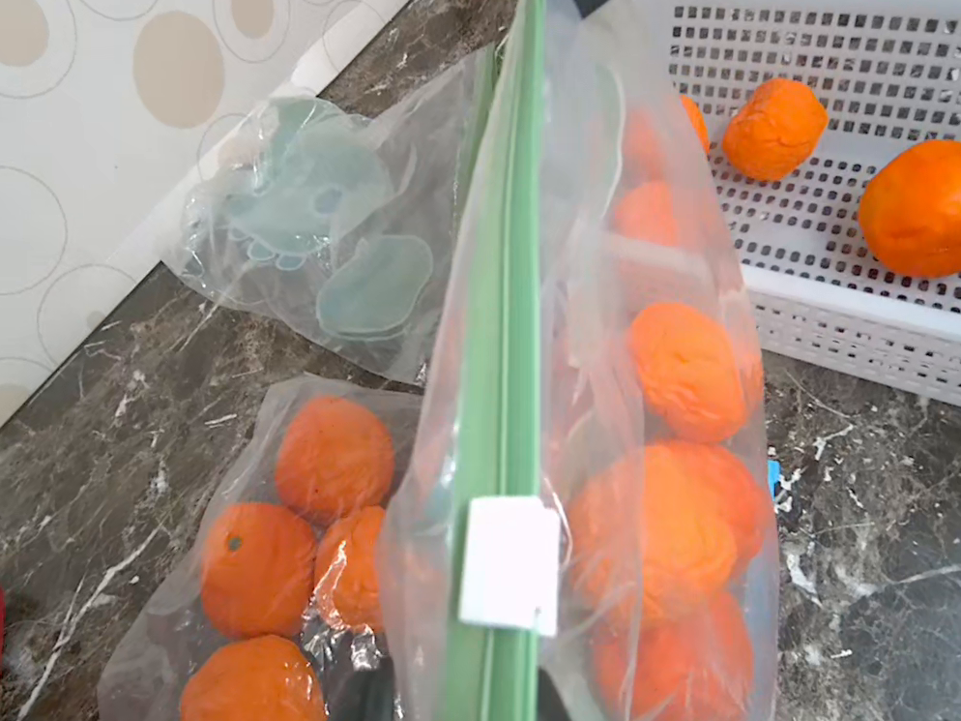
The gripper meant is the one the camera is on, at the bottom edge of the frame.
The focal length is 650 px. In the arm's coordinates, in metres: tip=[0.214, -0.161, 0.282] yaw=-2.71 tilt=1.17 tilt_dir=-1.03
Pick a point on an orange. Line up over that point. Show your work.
Orange: pixel (251, 707)
Going straight down, the gripper lands at: (447, 696)
Gap right in the picture ≈ -0.160 m
Gap up in the picture ≈ 0.047 m
Picture right, in the arm's axes = (cos(yaw), sin(yaw)) = (cos(-2.71), sin(-2.71)) = (-0.908, -0.418)
Picture up, in the arm's axes = (-sin(yaw), cos(yaw)) = (0.418, -0.908)
Move = gap right × picture right + gap up × picture up = -0.160 × (-0.908, -0.418) + 0.047 × (0.418, -0.908) = (0.165, 0.024) m
Target = tip + move = (0.214, -0.161) + (0.165, 0.024) = (0.379, -0.137) m
Distance to move = √(0.165² + 0.024²) = 0.167 m
Lined up already (within 0.02 m)? 0.167 ≥ 0.02, so no
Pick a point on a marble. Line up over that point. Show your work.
Marble: pixel (947, 514)
Going straight down, the gripper lands at: (447, 696)
Gap right in the picture ≈ 0.198 m
Gap up in the picture ≈ 0.124 m
Picture right, in the arm's axes = (cos(yaw), sin(yaw)) = (cos(-2.71), sin(-2.71)) = (-0.908, -0.418)
Picture up, in the arm's axes = (-sin(yaw), cos(yaw)) = (0.418, -0.908)
Move = gap right × picture right + gap up × picture up = 0.198 × (-0.908, -0.418) + 0.124 × (0.418, -0.908) = (-0.128, -0.195) m
Target = tip + move = (0.214, -0.161) + (-0.128, -0.195) = (0.086, -0.356) m
Distance to move = √((-0.128)² + (-0.195)²) = 0.233 m
Lined up already (within 0.02 m)? 0.233 ≥ 0.02, so no
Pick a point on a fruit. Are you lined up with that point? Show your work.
Fruit: pixel (334, 465)
Going straight down, the gripper lands at: (447, 696)
Gap right in the picture ≈ -0.125 m
Gap up in the picture ≈ 0.161 m
Picture right, in the arm's axes = (cos(yaw), sin(yaw)) = (cos(-2.71), sin(-2.71)) = (-0.908, -0.418)
Picture up, in the arm's axes = (-sin(yaw), cos(yaw)) = (0.418, -0.908)
Move = gap right × picture right + gap up × picture up = -0.125 × (-0.908, -0.418) + 0.161 × (0.418, -0.908) = (0.181, -0.094) m
Target = tip + move = (0.214, -0.161) + (0.181, -0.094) = (0.395, -0.255) m
Distance to move = √(0.181² + (-0.094)²) = 0.204 m
Lined up (within 0.02 m)? 0.204 ≥ 0.02, so no
